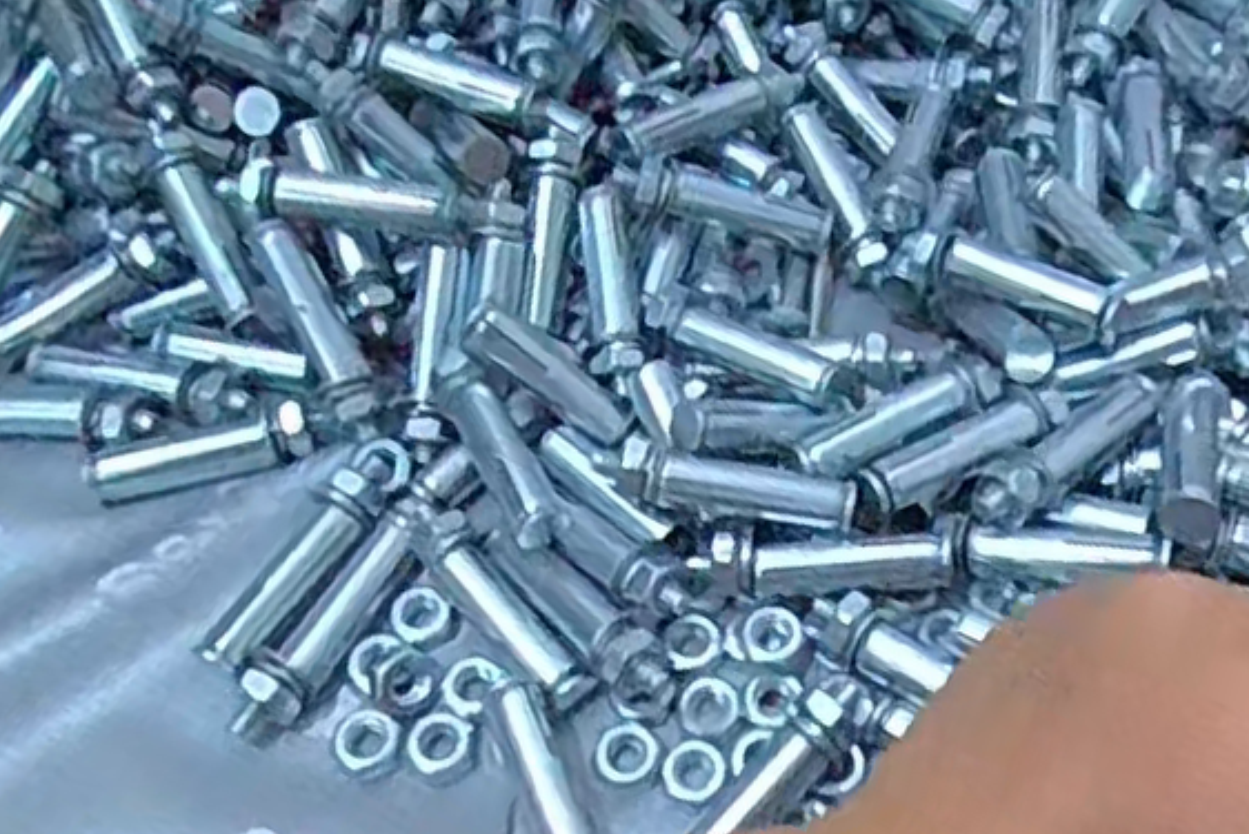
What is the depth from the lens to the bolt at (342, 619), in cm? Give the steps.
Edge pixels: (423, 501), (236, 734)
True size across the view ≈ 6.3 cm
Size in the image = sqrt((423 - 236)^2 + (734 - 501)^2) = 299 px
Focal length ≈ 1320 px
Distance = focal length * true size / size in the image = 1320 * 6.3 / 299 = 27.8 cm
